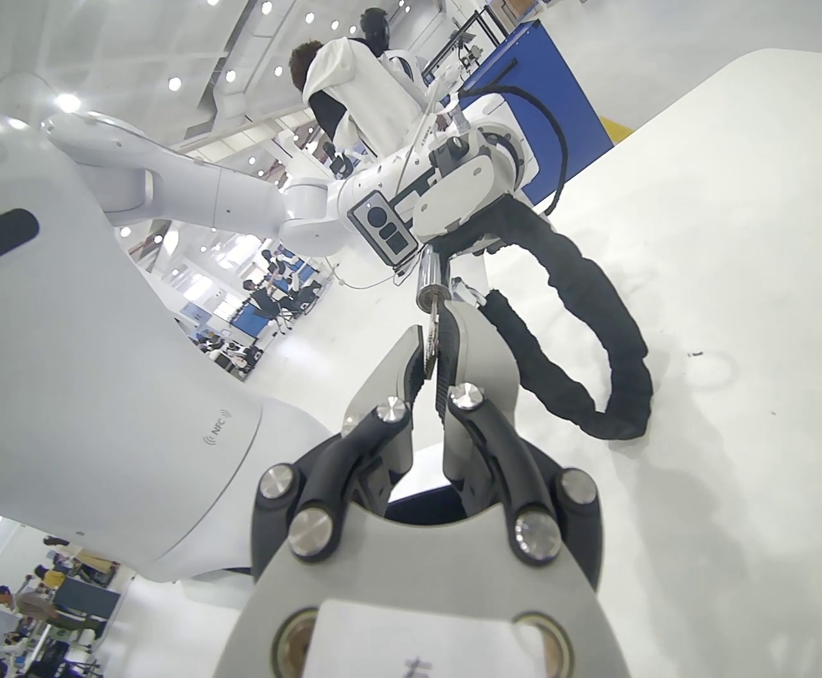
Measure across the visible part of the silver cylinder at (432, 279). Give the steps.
Actual size ≈ 1.7 cm
Opposite edges: (418, 279), (449, 279)
Apparent size = 449 - 418 = 31 px
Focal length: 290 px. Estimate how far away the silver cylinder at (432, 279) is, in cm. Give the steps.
Depth = focal length × actual size / apparent size = 290 × 1.7 / 31 = 15.9 cm
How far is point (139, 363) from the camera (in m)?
0.260
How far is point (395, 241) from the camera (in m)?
0.313
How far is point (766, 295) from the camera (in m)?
0.266
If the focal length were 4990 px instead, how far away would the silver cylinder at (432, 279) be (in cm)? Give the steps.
Depth = focal length × actual size / apparent size = 4990 × 1.7 / 31 = 273.6 cm
